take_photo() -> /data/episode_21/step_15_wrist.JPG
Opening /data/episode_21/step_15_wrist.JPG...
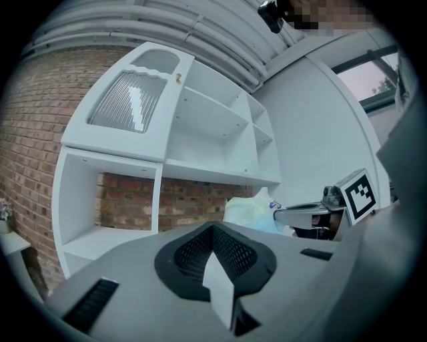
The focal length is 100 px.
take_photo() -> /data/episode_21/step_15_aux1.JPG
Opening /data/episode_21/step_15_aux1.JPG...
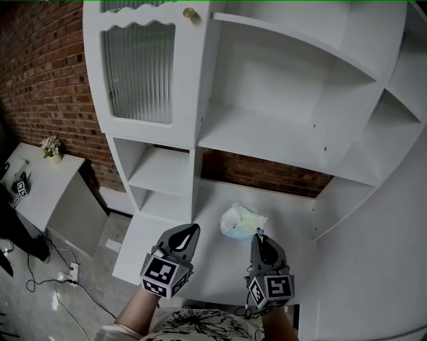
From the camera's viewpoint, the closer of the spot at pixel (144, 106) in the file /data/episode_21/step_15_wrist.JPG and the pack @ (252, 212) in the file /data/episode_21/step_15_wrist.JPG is the pack @ (252, 212) in the file /data/episode_21/step_15_wrist.JPG.
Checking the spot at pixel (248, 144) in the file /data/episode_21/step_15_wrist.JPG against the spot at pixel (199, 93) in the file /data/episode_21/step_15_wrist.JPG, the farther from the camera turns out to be the spot at pixel (248, 144) in the file /data/episode_21/step_15_wrist.JPG.
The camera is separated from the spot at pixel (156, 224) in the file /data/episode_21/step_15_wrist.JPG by 20.1 cm.
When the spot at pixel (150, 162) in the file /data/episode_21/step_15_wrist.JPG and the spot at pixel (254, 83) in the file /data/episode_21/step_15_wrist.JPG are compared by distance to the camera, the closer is the spot at pixel (150, 162) in the file /data/episode_21/step_15_wrist.JPG.
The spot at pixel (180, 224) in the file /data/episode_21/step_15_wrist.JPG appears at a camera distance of 51.4 cm.
